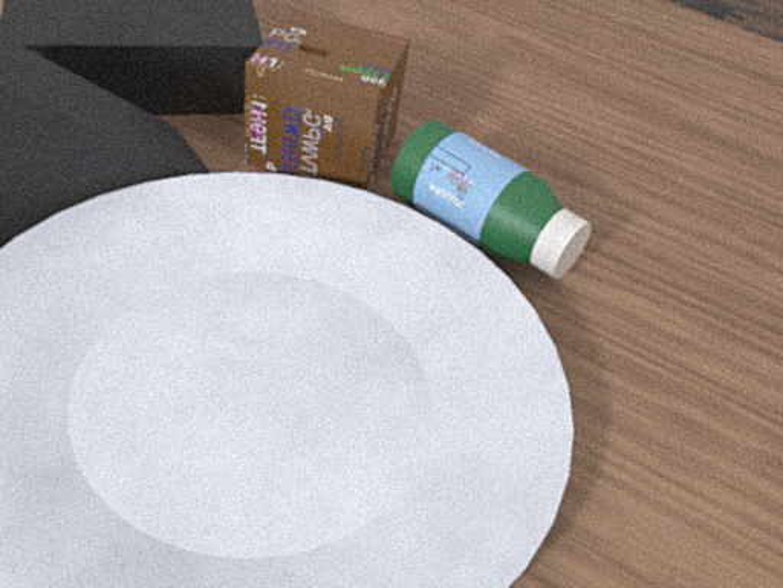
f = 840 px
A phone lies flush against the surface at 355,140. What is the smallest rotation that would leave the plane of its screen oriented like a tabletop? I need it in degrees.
90°
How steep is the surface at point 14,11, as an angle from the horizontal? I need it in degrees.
0°
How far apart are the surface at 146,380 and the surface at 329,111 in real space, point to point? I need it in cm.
16.1 cm
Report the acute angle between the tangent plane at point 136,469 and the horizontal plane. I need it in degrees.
0°
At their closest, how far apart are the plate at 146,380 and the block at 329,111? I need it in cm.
2.3 cm
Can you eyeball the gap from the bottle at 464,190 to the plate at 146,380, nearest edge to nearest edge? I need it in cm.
1.0 cm
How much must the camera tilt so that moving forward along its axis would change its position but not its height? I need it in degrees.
44°
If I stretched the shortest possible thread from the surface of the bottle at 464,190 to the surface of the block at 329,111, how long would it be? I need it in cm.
1.5 cm
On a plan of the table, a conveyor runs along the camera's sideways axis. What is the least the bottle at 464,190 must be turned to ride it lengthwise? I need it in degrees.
40°
